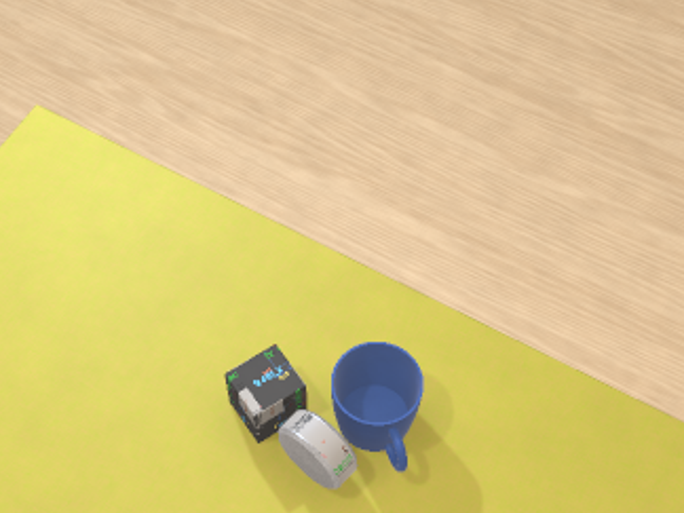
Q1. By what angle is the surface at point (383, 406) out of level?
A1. 0°.

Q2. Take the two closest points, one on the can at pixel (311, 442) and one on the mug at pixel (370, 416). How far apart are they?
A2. 16 mm.

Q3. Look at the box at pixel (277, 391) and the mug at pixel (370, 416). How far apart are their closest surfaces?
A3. 25 mm.

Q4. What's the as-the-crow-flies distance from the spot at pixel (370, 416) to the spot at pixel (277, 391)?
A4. 119 mm.

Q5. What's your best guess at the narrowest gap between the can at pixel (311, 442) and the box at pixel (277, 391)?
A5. 10 mm.

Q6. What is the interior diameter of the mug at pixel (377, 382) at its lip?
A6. 87 mm.

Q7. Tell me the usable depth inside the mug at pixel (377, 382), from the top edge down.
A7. 85 mm.

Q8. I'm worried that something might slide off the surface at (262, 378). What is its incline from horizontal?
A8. 0°.

